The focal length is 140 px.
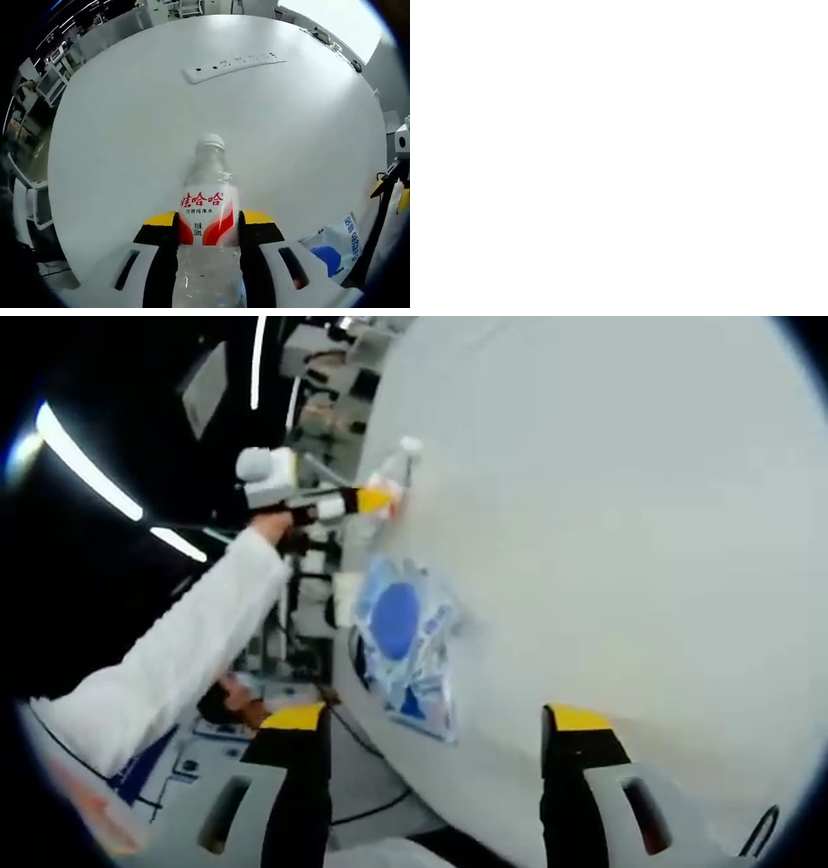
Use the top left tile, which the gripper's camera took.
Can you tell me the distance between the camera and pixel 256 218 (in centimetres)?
8.3

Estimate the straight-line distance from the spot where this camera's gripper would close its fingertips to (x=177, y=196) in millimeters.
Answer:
44

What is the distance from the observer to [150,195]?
0.495ft

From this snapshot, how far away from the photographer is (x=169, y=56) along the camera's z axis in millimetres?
260

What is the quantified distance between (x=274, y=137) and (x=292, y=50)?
16.73 inches

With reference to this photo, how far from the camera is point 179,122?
187mm

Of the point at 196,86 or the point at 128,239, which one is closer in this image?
the point at 128,239

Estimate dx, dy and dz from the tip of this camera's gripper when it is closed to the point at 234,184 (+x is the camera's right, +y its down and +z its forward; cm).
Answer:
(3.3, -1.3, 3.3)

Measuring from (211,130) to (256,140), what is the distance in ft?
0.207

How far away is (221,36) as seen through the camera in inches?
12.17

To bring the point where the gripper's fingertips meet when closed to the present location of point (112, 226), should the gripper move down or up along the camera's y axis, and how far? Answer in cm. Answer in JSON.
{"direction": "down", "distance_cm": 5.3}

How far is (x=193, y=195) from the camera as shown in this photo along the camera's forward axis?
0.260 feet

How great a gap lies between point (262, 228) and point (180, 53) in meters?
0.365

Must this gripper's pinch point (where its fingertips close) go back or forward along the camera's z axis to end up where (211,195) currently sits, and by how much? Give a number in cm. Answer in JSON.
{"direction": "back", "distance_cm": 4.7}

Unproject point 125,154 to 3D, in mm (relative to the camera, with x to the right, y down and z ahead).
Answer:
(-122, 3, 170)

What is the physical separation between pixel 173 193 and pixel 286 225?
15.1 cm

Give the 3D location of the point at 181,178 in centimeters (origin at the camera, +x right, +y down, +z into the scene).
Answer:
(-3.3, 3.2, 15.9)

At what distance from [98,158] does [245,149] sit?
0.750 ft

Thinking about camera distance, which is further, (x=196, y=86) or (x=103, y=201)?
(x=196, y=86)

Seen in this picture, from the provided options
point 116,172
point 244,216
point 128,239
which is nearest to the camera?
point 244,216

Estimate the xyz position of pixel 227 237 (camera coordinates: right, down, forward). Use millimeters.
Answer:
(11, 50, 68)

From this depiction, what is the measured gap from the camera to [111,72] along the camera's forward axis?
257mm

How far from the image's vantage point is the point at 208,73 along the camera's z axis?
0.750 ft

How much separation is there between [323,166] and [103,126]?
39.3cm

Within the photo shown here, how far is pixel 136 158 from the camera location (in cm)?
16.8

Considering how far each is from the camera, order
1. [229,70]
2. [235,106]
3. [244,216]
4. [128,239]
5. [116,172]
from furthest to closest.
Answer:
1. [229,70]
2. [235,106]
3. [116,172]
4. [128,239]
5. [244,216]
